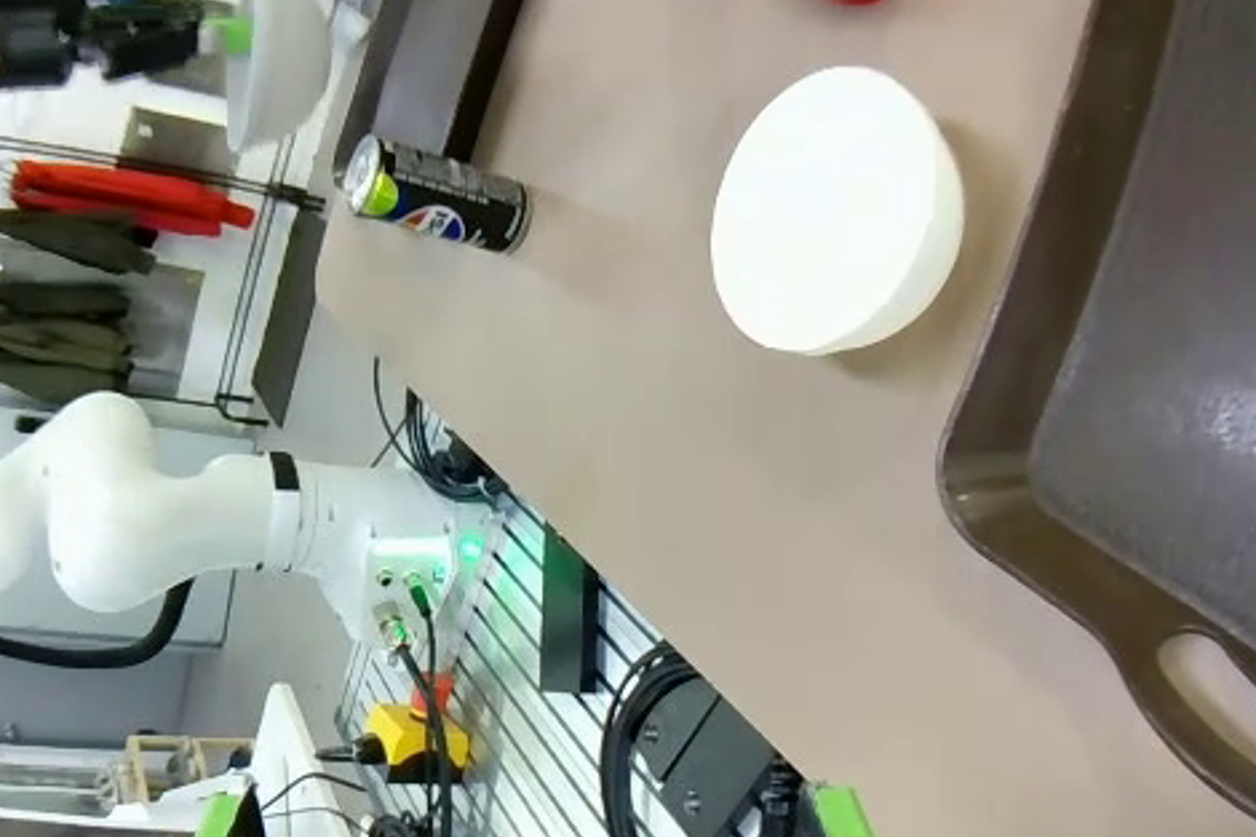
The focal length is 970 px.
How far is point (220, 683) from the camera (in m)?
4.60
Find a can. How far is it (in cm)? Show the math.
Position in the image: (447, 199)
Opposite edges: (426, 233), (448, 161)
Apparent size = √((448 - 426)² + (233 - 161)²) = 75 px
Actual size ≈ 4.9 cm
Distance from the camera = focal length × actual size / apparent size = 970 × 4.9 / 75 = 63.4 cm
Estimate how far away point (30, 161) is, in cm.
313.4
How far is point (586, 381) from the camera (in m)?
0.55
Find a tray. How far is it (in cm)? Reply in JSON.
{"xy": [1083, 480], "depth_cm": 28.4}
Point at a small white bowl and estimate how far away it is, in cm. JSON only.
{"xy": [840, 191], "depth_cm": 32.6}
